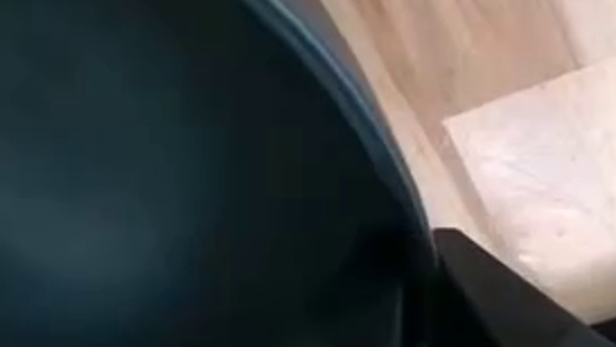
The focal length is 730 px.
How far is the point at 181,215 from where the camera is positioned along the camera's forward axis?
5.40 inches

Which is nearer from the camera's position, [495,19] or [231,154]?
[231,154]

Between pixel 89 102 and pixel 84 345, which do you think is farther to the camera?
pixel 84 345

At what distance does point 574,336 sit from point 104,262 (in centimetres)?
9.9

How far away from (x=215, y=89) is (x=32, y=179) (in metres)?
0.045

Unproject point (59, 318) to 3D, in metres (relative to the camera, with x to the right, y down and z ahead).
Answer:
(-0.049, 0.029, 0.151)

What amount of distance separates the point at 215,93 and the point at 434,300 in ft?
0.171

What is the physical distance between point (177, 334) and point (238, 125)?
0.157 feet

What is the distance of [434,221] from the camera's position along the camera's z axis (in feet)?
0.600

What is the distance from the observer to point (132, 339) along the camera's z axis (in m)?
0.149

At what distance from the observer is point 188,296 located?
5.63 inches

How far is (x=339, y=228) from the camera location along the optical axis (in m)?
0.122

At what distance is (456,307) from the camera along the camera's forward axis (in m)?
0.082

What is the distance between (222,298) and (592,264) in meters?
0.105

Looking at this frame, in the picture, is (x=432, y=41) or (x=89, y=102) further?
(x=432, y=41)

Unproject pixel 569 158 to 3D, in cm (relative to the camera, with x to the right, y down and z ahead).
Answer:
(6.2, -0.3, 17.0)

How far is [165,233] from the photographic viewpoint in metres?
0.140

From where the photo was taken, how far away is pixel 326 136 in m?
0.115

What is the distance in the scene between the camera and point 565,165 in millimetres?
171

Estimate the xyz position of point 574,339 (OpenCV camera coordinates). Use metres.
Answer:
(0.026, 0.016, 0.071)
